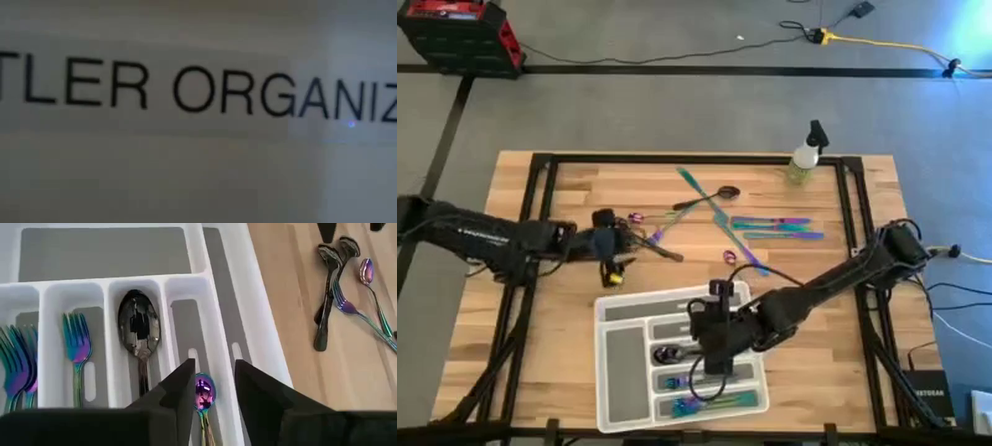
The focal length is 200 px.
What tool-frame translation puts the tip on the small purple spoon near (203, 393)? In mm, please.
Left by 5 millimetres, down by 79 millimetres, forward by 83 millimetres
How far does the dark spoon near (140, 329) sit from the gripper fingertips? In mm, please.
Around 134 millimetres
